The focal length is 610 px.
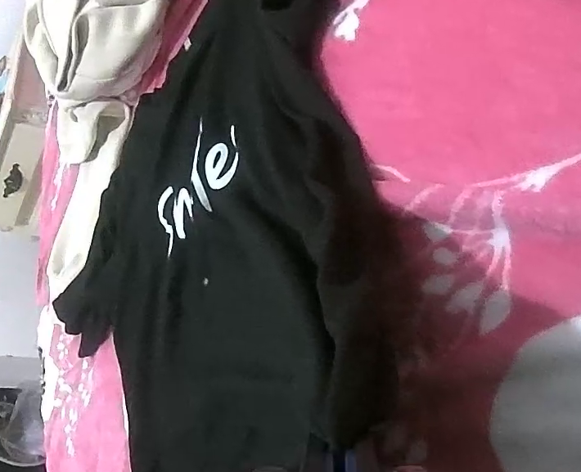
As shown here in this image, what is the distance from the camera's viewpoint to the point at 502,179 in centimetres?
24.3

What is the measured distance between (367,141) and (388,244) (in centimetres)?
6.3

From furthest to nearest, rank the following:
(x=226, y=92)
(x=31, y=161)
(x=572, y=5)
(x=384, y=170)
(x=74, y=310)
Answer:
1. (x=31, y=161)
2. (x=74, y=310)
3. (x=226, y=92)
4. (x=384, y=170)
5. (x=572, y=5)

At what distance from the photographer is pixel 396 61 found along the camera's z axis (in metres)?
0.31

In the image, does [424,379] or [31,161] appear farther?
[31,161]

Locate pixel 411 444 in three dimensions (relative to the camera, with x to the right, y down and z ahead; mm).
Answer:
(54, 92, 258)

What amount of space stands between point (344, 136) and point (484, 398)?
0.522 feet

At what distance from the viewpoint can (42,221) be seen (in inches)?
41.92

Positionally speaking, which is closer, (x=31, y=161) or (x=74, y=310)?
(x=74, y=310)

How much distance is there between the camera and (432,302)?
26.4cm

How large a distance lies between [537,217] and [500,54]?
7.6 centimetres

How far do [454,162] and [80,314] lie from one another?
1.686ft

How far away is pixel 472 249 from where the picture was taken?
252mm

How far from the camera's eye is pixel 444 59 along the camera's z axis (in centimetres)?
28.0

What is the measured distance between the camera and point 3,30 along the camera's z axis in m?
1.53

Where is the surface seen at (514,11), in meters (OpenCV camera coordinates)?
(0.095, -0.101, 0.244)

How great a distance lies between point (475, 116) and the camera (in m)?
0.26

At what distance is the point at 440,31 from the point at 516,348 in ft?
0.52

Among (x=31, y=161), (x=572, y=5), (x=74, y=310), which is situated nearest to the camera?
(x=572, y=5)

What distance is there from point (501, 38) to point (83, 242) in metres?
0.63

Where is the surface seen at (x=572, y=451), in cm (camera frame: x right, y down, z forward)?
(10.3, 7.7, 19.6)

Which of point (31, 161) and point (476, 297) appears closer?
point (476, 297)

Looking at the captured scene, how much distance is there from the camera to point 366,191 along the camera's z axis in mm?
303
